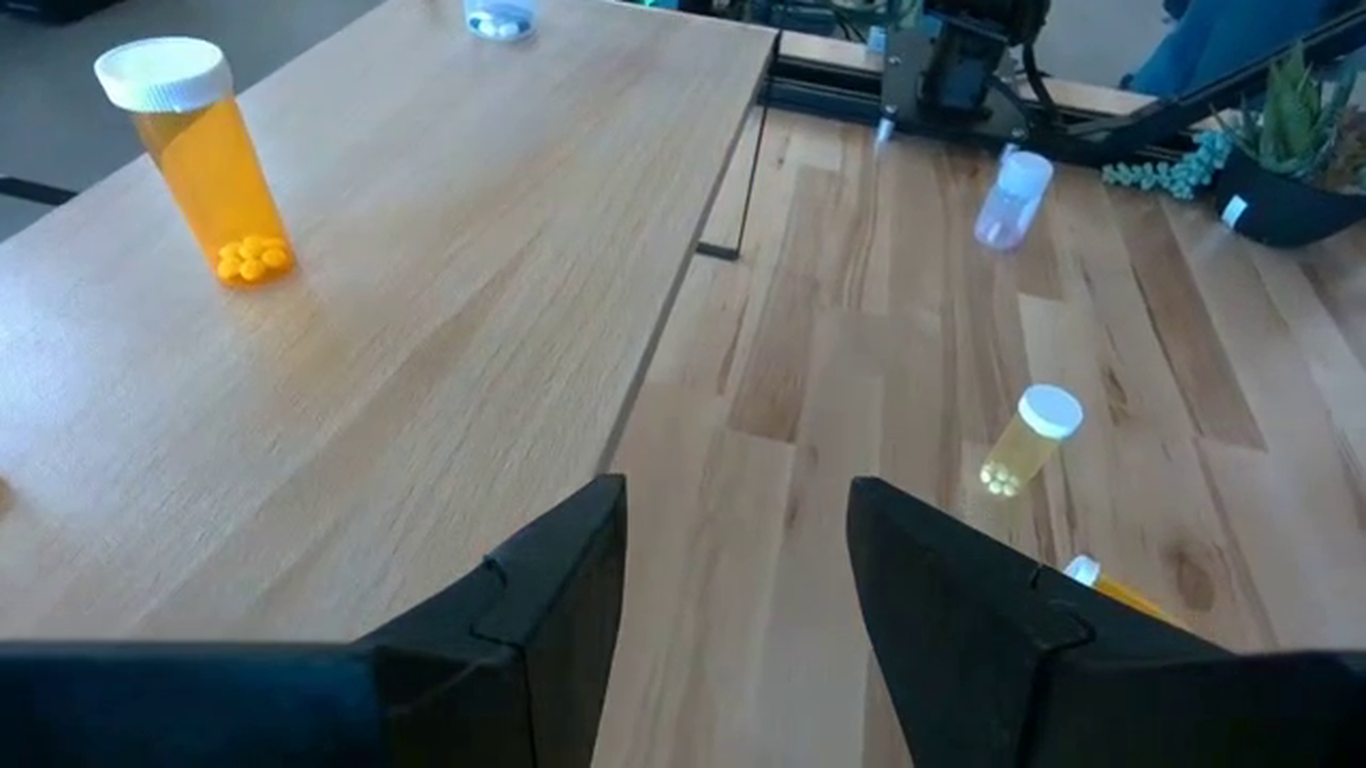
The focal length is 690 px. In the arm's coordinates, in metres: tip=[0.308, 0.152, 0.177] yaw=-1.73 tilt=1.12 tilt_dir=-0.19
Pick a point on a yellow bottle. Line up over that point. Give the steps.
Yellow bottle: at (1051, 414)
Spot straight below the gripper: (721, 644)
Gap right in the picture ≈ 0.164 m
Gap up in the picture ≈ 0.148 m
Picture right, in the arm's axes = (cos(yaw), sin(yaw)) = (cos(-1.73), sin(-1.73)) = (-0.159, -0.987)
Picture up, in the arm's axes = (-sin(yaw), cos(yaw)) = (0.987, -0.159)
Move = gap right * picture right + gap up * picture up = 0.164 * (-0.159, -0.987) + 0.148 * (0.987, -0.159) = (0.120, -0.185) m
Target = tip + move = (0.308, 0.152) + (0.120, -0.185) = (0.428, -0.033) m
Length of the move = sqrt(0.120^2 + (-0.185)^2) = 0.221 m
Lined up before moving (within 0.02 m)? 0.221 >= 0.02, so no
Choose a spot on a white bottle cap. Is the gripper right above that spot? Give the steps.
White bottle cap: at (163, 73)
Spot straight below the gripper: (721, 644)
Gap right in the picture ≈ -0.135 m
Gap up in the picture ≈ 0.102 m
Picture right, in the arm's axes = (cos(yaw), sin(yaw)) = (cos(-1.73), sin(-1.73)) = (-0.159, -0.987)
Picture up, in the arm's axes = (-sin(yaw), cos(yaw)) = (0.987, -0.159)
Move = gap right * picture right + gap up * picture up = -0.135 * (-0.159, -0.987) + 0.102 * (0.987, -0.159) = (0.122, 0.117) m
Target = tip + move = (0.308, 0.152) + (0.122, 0.117) = (0.430, 0.269) m
Length of the move = sqrt(0.122^2 + 0.117^2) = 0.169 m
Lined up (within 0.02 m)? 0.169 >= 0.02, so no
